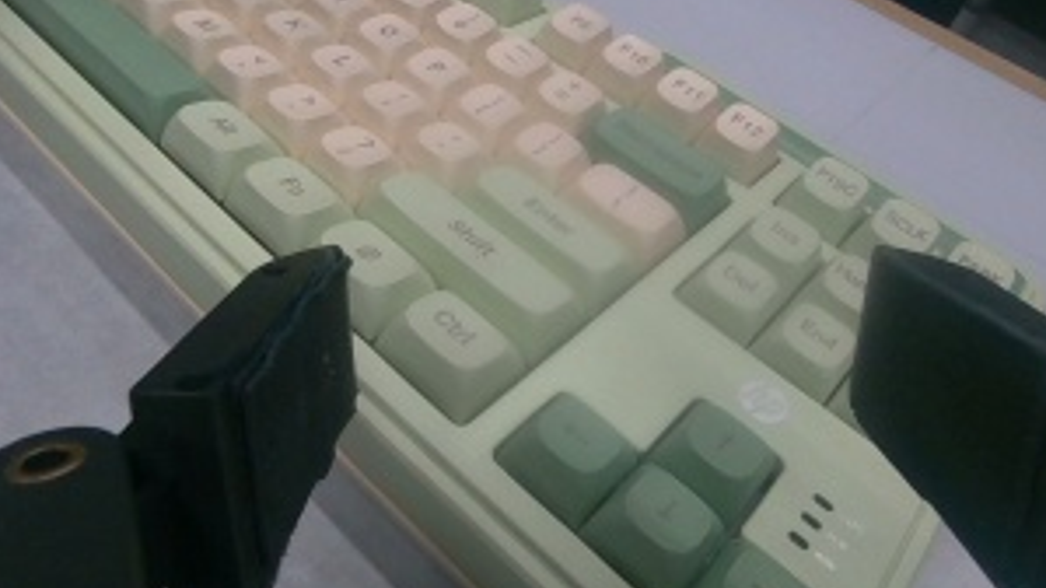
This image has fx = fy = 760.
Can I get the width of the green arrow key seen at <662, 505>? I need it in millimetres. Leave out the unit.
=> 17
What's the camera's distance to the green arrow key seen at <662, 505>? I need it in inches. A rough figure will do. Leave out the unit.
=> 5
